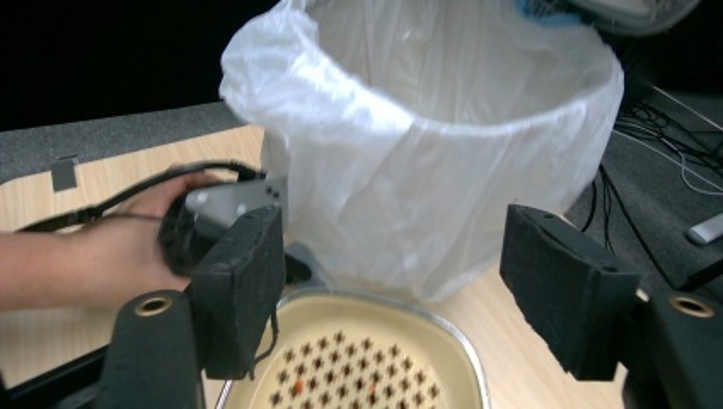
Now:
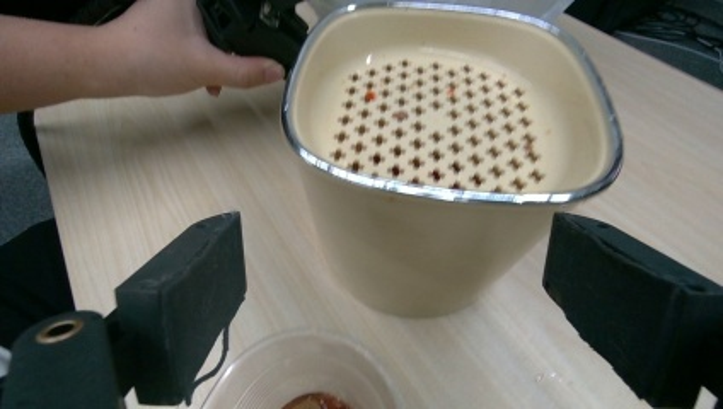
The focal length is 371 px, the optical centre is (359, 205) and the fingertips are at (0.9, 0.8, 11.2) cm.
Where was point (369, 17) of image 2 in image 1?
[309, 305]
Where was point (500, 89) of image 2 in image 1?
[418, 386]
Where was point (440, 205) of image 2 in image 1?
out of view
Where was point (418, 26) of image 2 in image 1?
[353, 308]
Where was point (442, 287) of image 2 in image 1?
out of view
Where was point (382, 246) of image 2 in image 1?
out of view
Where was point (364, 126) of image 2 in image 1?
out of view
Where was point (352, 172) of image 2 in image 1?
out of view
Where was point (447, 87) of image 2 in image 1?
[371, 380]
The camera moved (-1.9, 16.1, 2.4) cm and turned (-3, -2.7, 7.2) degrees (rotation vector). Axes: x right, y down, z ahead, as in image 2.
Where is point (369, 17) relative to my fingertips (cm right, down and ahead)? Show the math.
Same point in image 1: (309, 305)
Lens distortion: small
With the camera's turn undone = (309, 305) rotated by (3, 2.7, -7.2) degrees = (339, 288)
Parallax in y = 288 - 17 = 271 px
Pixels from centre = 288 - 205 = 83 px
Depth = (focal length * move down - pixels from centre * move ahead) / parallax = (371 * 16.1 - 83 * 2.4) / 271 = (5973.1 - 199.2) / 271 = 5773.9 / 271 = 21.3 cm
Right of the camera = (x - centre x) * depth / focal length = (369 - 359) * 21.3 / 371 = 0.6 cm
Down from the camera = (y - centre y) * depth / focal length = (17 - 205) * 21.3 / 371 = -10.8 cm
Offset = (right, down, depth) - fingertips = (0.6, -10.8, 21.3) - (0.9, 0.8, 11.2) = (-0.3, -11.6, 10.1) cm
Between the fingers? no
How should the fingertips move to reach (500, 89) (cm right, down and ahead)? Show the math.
Same point in image 1: (418, 386)
Lens distortion: small
With the camera's turn undone = (418, 386) rotated by (3, 2.7, -7.2) degrees = (455, 355)
Parallax in y = 355 - 89 = 266 px
Pixels from centre = 355 - 205 = 150 px
Depth = (focal length * move down - pixels from centre * move ahead) / parallax = (371 * 16.1 - 150 * 2.4) / 266 = (5973.1 - 360) / 266 = 5613.1 / 266 = 21.1 cm
Right of the camera = (x - centre x) * depth / focal length = (500 - 359) * 21.1 / 371 = 8.0 cm
Down from the camera = (y - centre y) * depth / focal length = (89 - 205) * 21.1 / 371 = -6.6 cm
Offset = (right, down, depth) - fingertips = (8.0, -6.6, 21.1) - (0.9, 0.8, 11.2) = (7.1, -7.4, 9.9) cm
Between the fingers? no
